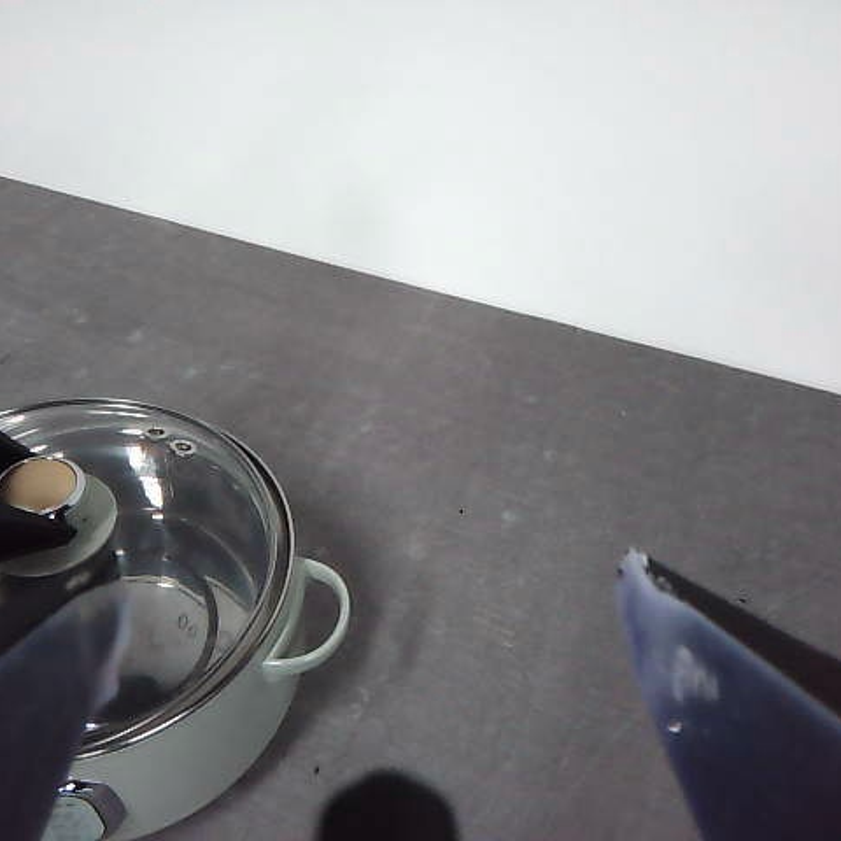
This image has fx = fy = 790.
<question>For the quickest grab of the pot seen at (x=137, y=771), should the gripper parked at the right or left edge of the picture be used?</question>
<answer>Left</answer>
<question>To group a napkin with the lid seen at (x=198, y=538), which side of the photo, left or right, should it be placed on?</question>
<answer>Left</answer>
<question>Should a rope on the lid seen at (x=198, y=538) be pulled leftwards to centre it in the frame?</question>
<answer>No</answer>
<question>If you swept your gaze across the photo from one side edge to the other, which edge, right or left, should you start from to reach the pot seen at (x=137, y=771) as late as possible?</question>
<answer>Right</answer>
